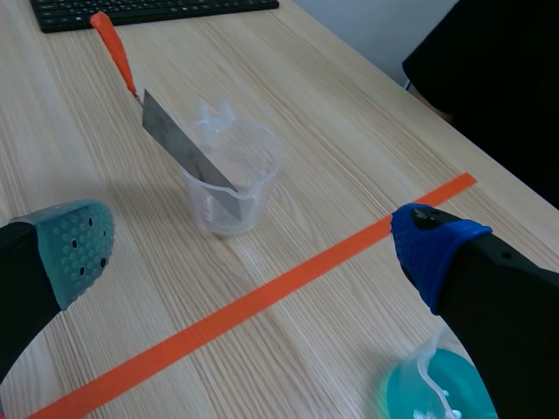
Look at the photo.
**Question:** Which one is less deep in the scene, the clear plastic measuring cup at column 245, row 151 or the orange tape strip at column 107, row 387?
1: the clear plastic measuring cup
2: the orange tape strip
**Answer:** 2

